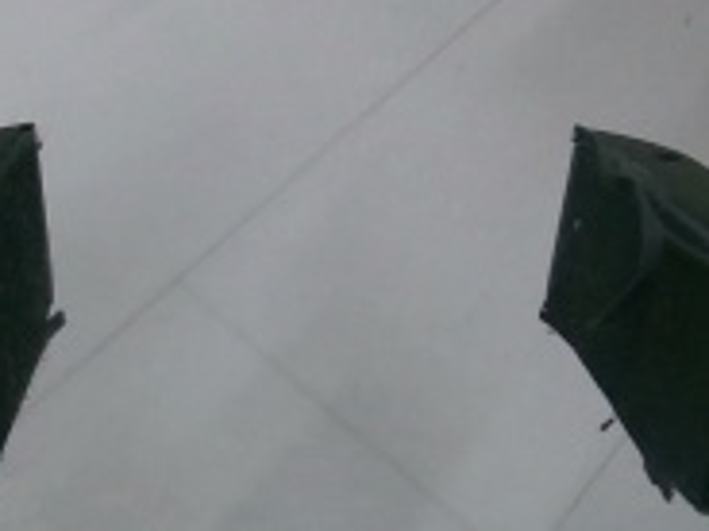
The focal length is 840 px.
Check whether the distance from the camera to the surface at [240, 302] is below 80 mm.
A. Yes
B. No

B.

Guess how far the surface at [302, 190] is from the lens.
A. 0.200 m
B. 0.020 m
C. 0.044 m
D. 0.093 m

A.

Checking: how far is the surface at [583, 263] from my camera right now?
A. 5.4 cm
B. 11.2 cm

B.

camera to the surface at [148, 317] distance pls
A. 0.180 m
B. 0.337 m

A.

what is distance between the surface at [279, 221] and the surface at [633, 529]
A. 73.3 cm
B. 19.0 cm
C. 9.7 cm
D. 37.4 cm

C.

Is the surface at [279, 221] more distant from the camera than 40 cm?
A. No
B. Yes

A.

